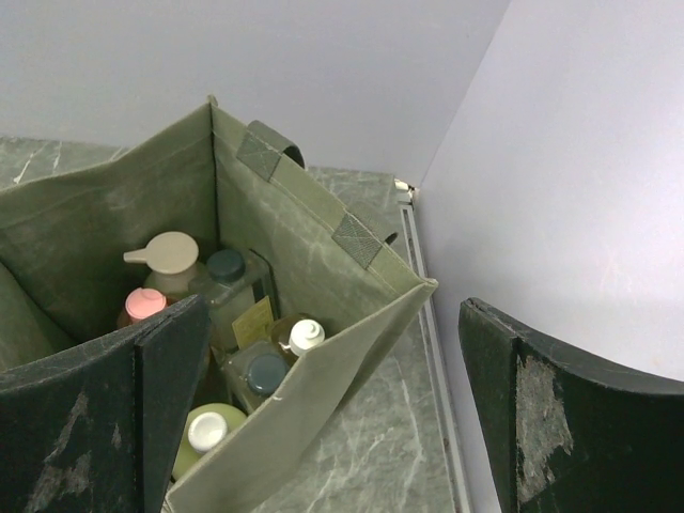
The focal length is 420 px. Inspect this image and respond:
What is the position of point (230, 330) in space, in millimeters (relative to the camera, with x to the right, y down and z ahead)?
(-124, 80, 433)

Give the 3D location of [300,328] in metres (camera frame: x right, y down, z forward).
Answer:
(-0.044, 0.067, 0.378)

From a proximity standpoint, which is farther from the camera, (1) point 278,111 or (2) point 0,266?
(1) point 278,111

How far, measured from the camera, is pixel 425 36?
0.574 m

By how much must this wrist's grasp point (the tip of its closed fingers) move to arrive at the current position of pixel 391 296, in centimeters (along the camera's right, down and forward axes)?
(3.4, 1.6, 16.9)

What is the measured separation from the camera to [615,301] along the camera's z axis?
34.4 centimetres

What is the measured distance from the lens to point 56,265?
342mm

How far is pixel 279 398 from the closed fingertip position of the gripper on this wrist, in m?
0.116

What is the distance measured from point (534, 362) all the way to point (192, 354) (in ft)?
0.332

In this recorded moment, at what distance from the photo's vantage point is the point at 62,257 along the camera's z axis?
342 millimetres

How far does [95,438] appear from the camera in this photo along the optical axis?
0.084m

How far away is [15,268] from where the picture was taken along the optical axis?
1.029ft

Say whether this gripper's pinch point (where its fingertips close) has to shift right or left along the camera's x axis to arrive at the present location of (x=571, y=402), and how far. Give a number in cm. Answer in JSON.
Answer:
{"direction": "right", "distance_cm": 4.2}

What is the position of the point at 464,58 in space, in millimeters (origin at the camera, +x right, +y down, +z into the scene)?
(163, -278, 595)

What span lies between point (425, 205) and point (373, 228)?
467mm

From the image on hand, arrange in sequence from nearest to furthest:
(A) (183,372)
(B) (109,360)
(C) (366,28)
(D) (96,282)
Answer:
(B) (109,360), (A) (183,372), (D) (96,282), (C) (366,28)

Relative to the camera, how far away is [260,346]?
0.384m

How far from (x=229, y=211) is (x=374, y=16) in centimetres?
33.3

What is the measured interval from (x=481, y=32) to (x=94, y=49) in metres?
0.528

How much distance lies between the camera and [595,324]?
361mm

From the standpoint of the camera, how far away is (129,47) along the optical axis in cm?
56.9

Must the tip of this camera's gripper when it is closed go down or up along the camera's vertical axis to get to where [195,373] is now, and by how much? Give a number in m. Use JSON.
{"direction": "down", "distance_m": 0.022}

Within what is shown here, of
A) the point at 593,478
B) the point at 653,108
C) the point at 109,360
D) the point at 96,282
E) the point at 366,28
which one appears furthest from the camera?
the point at 366,28

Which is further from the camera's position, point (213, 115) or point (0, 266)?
point (213, 115)

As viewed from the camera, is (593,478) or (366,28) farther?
(366,28)

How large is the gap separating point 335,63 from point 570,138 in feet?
1.140

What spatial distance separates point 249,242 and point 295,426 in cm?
21.6
